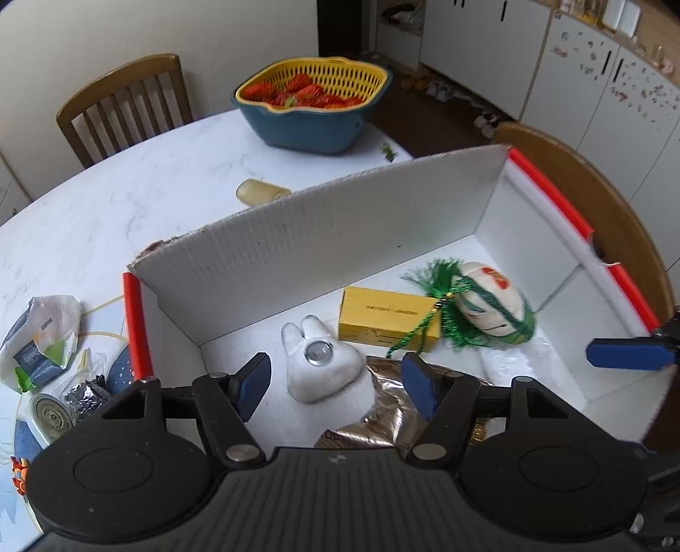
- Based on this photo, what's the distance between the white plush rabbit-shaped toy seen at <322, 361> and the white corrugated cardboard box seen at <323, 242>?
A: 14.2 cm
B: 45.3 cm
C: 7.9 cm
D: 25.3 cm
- C
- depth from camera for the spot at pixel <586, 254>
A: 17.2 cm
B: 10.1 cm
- A
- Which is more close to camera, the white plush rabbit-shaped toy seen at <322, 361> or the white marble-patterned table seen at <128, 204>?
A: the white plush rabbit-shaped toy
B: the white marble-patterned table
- A
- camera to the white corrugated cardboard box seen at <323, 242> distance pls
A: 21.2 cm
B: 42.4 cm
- A
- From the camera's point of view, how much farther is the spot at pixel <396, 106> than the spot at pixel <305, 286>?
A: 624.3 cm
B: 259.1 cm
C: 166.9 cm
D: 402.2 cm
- C
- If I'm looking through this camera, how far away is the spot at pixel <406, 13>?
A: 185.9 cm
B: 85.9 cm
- A
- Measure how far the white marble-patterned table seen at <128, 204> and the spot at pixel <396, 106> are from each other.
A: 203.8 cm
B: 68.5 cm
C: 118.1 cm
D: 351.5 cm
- A
